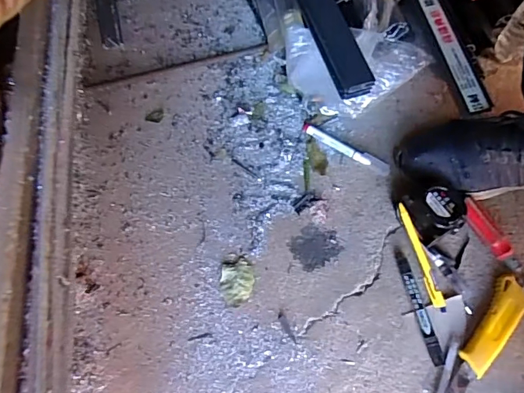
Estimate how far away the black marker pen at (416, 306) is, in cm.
54.5
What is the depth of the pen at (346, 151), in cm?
63.9
